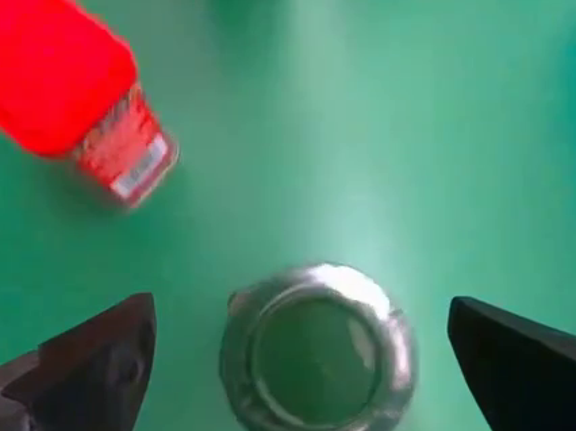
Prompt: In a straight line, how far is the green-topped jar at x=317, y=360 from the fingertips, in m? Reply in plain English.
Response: Measured at the fingertips, my distance to the green-topped jar at x=317, y=360 is 0.013 m.

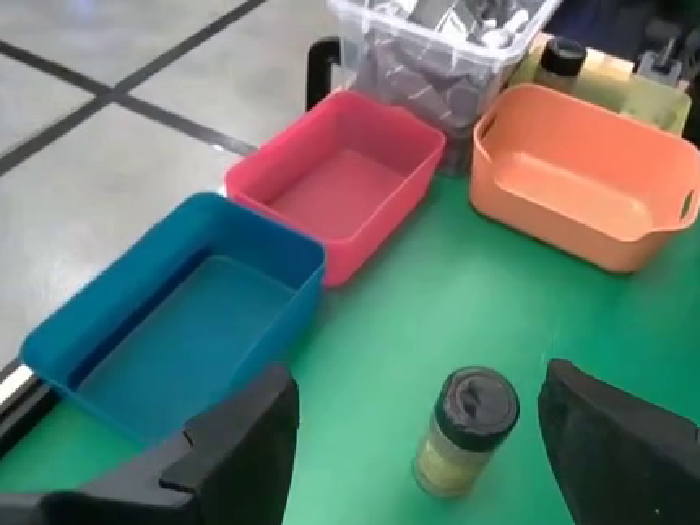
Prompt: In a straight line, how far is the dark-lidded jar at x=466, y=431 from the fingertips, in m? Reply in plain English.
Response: Measured at the fingertips, my distance to the dark-lidded jar at x=466, y=431 is 0.186 m.

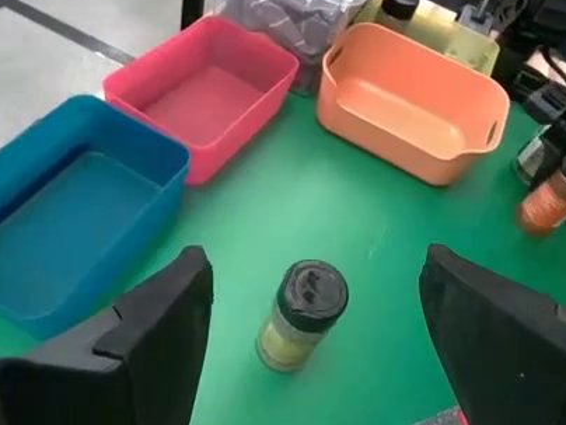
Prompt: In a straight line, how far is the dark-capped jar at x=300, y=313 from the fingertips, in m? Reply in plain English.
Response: Measured at the fingertips, my distance to the dark-capped jar at x=300, y=313 is 0.186 m.

